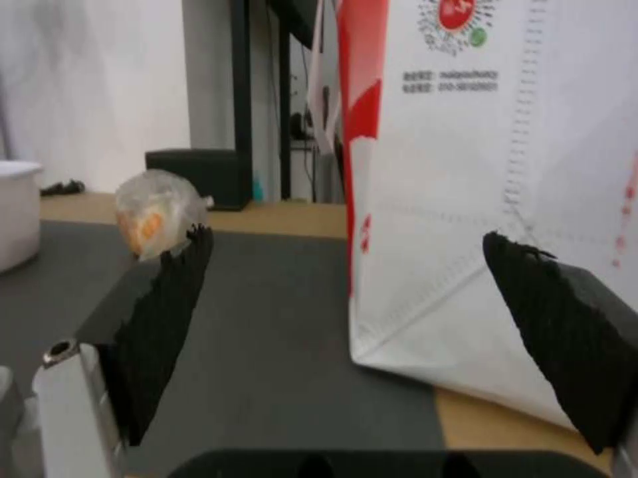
Estimate the real-world distance between the spot at pixel (248, 149) and the spot at pixel (453, 277). Measure in m. Roughly is fine.
approx 0.82 meters
So how far away from us is the spot at pixel (453, 277) in this picture? Measure in m. Roughly is fine.
0.22 meters from the camera.
Is it the case that the spot at pixel (538, 58) is closer to the camera than the spot at pixel (537, 276)? Write 1 for yes and 0 for no.
0
Which of the spot at pixel (248, 149) and the spot at pixel (207, 404) is the camera farther from?
The spot at pixel (248, 149), by depth.
What distance separates the spot at pixel (282, 143) from the camera? Measure in m. Roughly is fine.
Close to 1.49 meters.
Work out how far the spot at pixel (616, 140) is from the camera's viewpoint. Measure in m. Roughly is fine.
The spot at pixel (616, 140) sits about 0.17 meters away.
